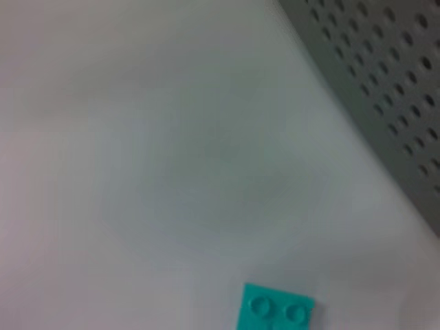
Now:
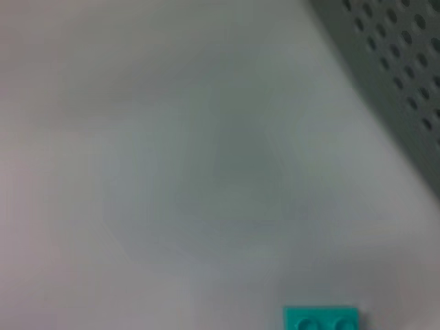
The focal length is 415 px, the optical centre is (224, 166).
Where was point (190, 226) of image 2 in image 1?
[160, 213]
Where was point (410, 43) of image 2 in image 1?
[358, 32]
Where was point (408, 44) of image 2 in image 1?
[356, 33]
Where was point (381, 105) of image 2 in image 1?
[343, 95]
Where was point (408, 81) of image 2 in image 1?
[361, 69]
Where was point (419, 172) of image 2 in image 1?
[381, 160]
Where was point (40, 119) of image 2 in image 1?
[18, 112]
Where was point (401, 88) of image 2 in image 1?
[356, 77]
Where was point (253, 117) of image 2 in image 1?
[223, 108]
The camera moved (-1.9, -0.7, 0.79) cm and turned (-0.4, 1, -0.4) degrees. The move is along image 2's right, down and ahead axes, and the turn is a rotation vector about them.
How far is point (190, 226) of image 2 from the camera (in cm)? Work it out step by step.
Same point in image 1: (160, 213)
Lens distortion: small
With the camera's turn undone = (160, 213) rotated by (0.4, -1, 0.4) degrees = (152, 210)
Parallax in x = 152 - 190 = -38 px
Pixels from centre = 152 - 224 = -72 px
Depth = (focal length × move right - pixels from centre × move ahead) / parallax = (415 × (-1.9) - (-72) × 0.79) / (-38) = (-788.5 - (-56.88)) / (-38) = -731.62 / (-38) = 19.3 cm
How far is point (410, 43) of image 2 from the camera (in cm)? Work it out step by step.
Same point in image 1: (358, 32)
Lens distortion: small
With the camera's turn undone = (358, 32) rotated by (0.4, -1, 0.4) degrees = (351, 30)
Parallax in x = 351 - 410 = -59 px
Pixels from centre = 351 - 224 = 127 px
Depth = (focal length × move right - pixels from centre × move ahead) / parallax = (415 × (-1.9) - 127 × 0.79) / (-59) = (-788.5 - 100.33) / (-59) = -888.83 / (-59) = 15.1 cm
